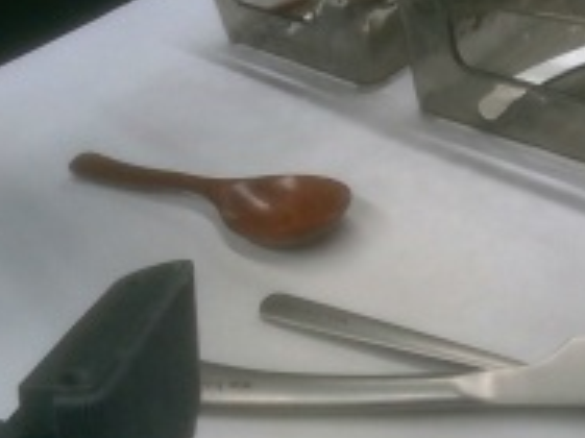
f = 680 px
What's the range from the camera to point <486, 298>?
1: 39.6 inches
2: 9.0 inches
3: 18.9 inches
2: 9.0 inches

closer one? point <139, 301> / point <86, 270>
1: point <139, 301>
2: point <86, 270>
1: point <139, 301>

point <64, 220> or point <436, 380> nearer to camera
1: point <64, 220>
2: point <436, 380>
2: point <436, 380>

Taking depth into account, what's the distance between point <486, 298> and point <64, 220>?
1: 15.2 inches
2: 4.7 inches
3: 2.6 inches
4: 8.5 inches
4: 8.5 inches

Tell me the distance from the viewpoint to point <505, 29>.
1: 40.1 inches
2: 80.0 inches
3: 10.1 inches
4: 20.1 inches
3: 10.1 inches

What distance is there between point <505, 29> and point <86, 270>?
1: 16.4 inches
2: 69.6 inches
3: 8.0 inches
4: 33.8 inches
3: 8.0 inches

Point <139, 301> to point <157, 286>, how far?
0.2 inches

